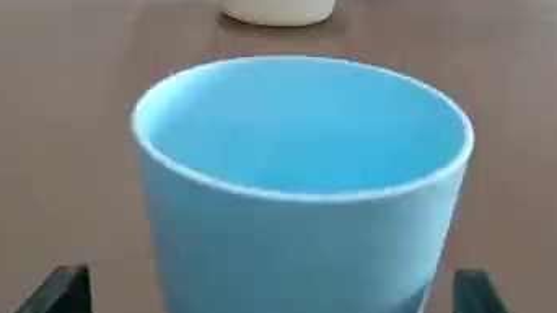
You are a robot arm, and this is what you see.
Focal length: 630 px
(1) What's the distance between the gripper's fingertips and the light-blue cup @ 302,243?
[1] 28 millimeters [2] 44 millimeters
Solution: [2]
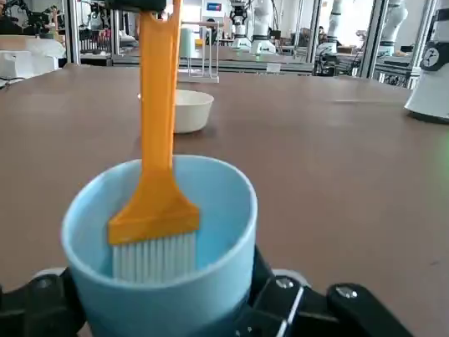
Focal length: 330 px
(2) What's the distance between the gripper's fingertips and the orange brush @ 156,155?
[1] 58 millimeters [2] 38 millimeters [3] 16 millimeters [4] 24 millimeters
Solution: [1]
